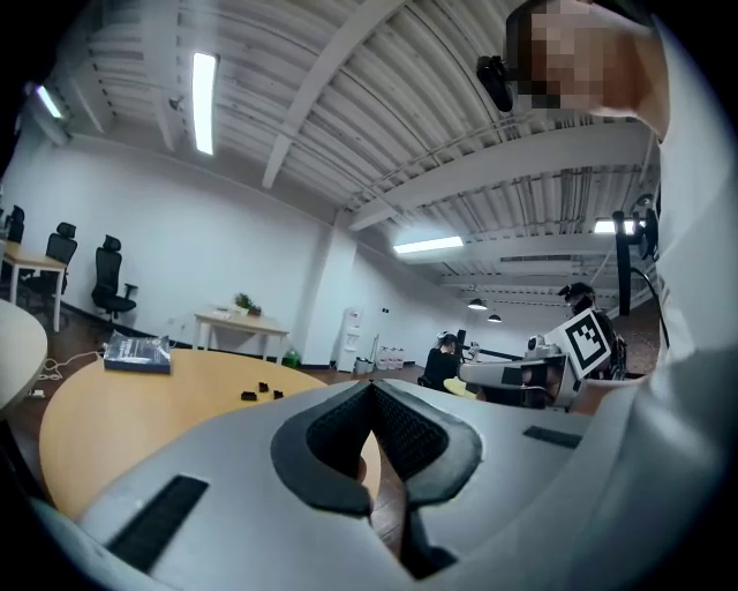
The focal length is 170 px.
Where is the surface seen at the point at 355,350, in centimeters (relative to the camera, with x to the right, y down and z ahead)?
(-28.5, 107.1, 329.4)

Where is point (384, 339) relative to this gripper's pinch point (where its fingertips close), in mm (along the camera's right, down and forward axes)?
(340, 1045, 4085)

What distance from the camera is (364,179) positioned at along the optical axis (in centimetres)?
224.9

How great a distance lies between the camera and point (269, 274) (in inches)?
99.54

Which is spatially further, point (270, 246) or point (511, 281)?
point (511, 281)

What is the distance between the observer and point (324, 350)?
299.7 cm

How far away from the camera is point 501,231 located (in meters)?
2.493

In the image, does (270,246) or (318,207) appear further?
(318,207)

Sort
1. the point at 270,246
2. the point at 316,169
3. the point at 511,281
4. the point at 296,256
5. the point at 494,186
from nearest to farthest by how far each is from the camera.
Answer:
the point at 494,186 < the point at 316,169 < the point at 270,246 < the point at 296,256 < the point at 511,281

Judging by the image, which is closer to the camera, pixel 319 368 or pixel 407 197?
pixel 407 197

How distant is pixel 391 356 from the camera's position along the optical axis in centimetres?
414.5

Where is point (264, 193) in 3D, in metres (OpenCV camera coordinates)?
(-1.669, -1.613, 2.277)

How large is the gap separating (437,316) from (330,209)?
4.681 metres

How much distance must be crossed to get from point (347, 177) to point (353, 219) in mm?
901

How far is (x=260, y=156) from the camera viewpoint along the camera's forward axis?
6.333 ft

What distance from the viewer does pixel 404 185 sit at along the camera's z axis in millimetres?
2098

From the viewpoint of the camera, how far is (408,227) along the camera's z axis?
10.822ft

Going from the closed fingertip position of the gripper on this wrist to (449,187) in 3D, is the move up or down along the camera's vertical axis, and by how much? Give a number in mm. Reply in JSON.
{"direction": "up", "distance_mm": 1218}

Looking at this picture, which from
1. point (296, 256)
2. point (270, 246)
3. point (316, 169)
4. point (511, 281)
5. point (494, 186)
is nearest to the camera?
point (494, 186)

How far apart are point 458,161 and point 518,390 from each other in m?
2.219

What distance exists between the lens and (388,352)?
4.080 metres

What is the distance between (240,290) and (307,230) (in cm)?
148.5

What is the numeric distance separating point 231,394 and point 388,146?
244.8cm

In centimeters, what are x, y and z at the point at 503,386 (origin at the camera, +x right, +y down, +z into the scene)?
(15.4, 10.6, 16.0)

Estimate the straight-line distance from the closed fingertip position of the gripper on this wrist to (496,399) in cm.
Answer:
18.3

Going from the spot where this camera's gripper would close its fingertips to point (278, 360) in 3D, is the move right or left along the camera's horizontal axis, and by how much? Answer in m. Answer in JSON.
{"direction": "left", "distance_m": 1.074}

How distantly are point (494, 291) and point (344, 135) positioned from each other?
567.0 centimetres
